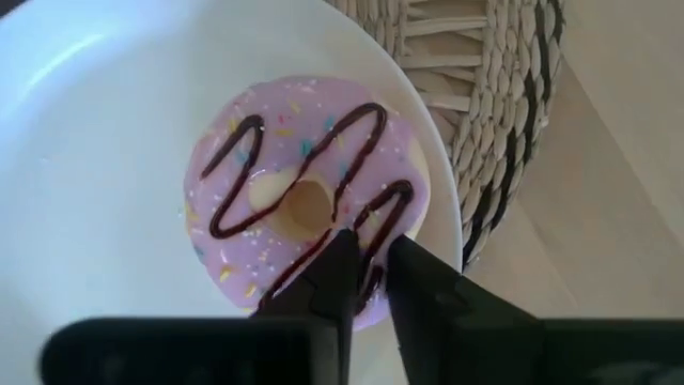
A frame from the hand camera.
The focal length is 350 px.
Please compare the spot at pixel [275, 209] and the spot at pixel [133, 239] and say which is nearer to the camera. Answer in a sentence. Answer: Of the spot at pixel [275, 209] and the spot at pixel [133, 239], the lower depth value goes to the spot at pixel [275, 209].
Depth to the spot at pixel [618, 104], please. Answer in a sentence. Answer: Along the camera's viewing axis, the spot at pixel [618, 104] is 144 mm out.
Determine the distance from the spot at pixel [493, 186] to the spot at pixel [537, 127]. Answer in a sentence. Answer: A string stretched from the spot at pixel [493, 186] to the spot at pixel [537, 127] would measure 29 mm.
The spot at pixel [289, 113] and the spot at pixel [537, 127]: which of them is farther from the lens? Answer in a sentence. Answer: Between the spot at pixel [289, 113] and the spot at pixel [537, 127], the greater distance from the camera belongs to the spot at pixel [537, 127].
How far from the camera would you say the spot at pixel [493, 186] is? Answer in a sentence. Answer: In this image, the depth of the spot at pixel [493, 186] is roughly 140 mm.
Guess how far the spot at pixel [182, 98] is from the lens. Answer in a sentence. Answer: The estimated depth of the spot at pixel [182, 98] from the camera is 139 mm.
I want to know how far the spot at pixel [133, 239] is from the spot at pixel [618, 104]. Answer in a sentence. Answer: The spot at pixel [133, 239] and the spot at pixel [618, 104] are 208 mm apart.
